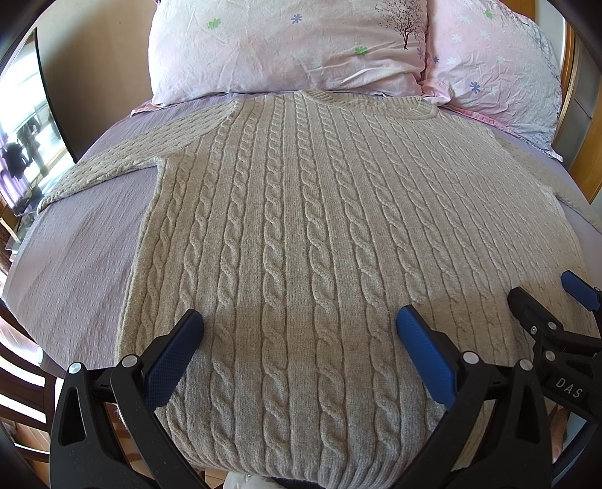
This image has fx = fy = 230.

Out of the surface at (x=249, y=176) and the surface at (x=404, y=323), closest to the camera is the surface at (x=404, y=323).
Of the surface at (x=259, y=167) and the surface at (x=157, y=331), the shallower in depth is the surface at (x=157, y=331).
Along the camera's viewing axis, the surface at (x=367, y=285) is twelve centimetres out.
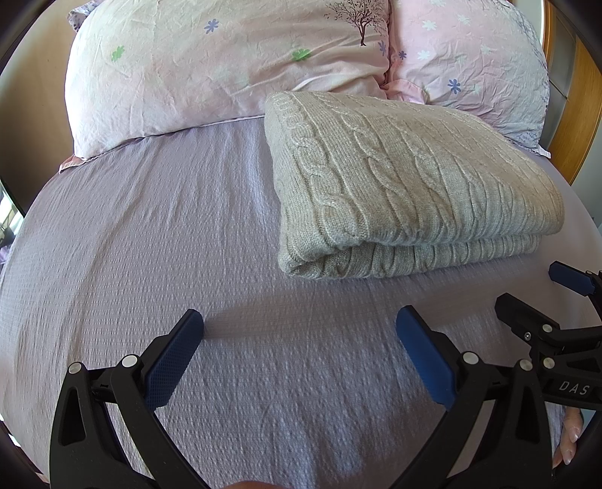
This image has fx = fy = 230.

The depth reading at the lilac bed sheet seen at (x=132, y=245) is fifteen centimetres.
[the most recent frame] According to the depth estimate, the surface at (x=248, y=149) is twenty-two centimetres from the camera.
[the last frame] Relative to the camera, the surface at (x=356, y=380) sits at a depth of ten centimetres.
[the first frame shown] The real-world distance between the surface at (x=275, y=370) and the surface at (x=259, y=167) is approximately fifteen centimetres.
